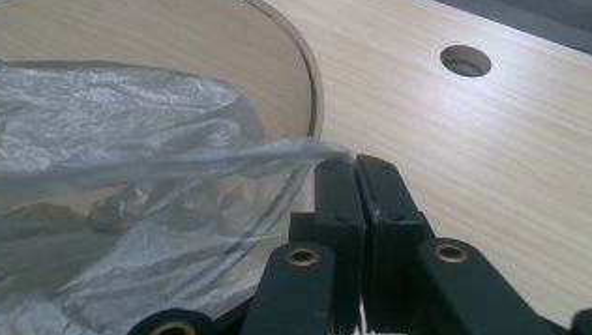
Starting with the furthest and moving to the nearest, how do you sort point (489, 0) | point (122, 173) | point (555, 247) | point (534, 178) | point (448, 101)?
point (489, 0)
point (448, 101)
point (534, 178)
point (555, 247)
point (122, 173)

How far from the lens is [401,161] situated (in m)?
0.318

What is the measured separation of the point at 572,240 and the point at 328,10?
32.4 cm

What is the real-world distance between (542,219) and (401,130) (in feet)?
0.409

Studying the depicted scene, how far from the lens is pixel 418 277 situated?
70 millimetres

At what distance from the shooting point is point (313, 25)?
429mm

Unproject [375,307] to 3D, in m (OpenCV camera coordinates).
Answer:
(0.016, 0.028, 0.082)

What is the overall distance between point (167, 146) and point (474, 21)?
377 mm

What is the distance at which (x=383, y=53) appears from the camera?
40.1 centimetres

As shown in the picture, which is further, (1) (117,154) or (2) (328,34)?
(2) (328,34)

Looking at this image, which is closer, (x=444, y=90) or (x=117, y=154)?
(x=117, y=154)

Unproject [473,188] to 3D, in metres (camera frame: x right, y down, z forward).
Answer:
(0.134, 0.016, 0.303)

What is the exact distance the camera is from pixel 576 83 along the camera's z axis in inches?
14.72

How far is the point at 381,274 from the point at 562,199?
0.929ft

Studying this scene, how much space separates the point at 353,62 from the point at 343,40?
1.45 inches

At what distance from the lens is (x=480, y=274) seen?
0.063 meters

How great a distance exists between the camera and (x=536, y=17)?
1584 millimetres

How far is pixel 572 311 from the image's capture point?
0.247 m

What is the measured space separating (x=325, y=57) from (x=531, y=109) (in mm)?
195

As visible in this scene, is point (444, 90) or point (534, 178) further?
point (444, 90)

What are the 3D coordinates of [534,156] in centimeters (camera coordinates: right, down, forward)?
(19.4, -0.9, 32.0)

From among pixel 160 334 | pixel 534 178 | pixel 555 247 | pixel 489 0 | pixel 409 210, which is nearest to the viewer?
pixel 160 334

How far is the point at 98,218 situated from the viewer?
218 millimetres
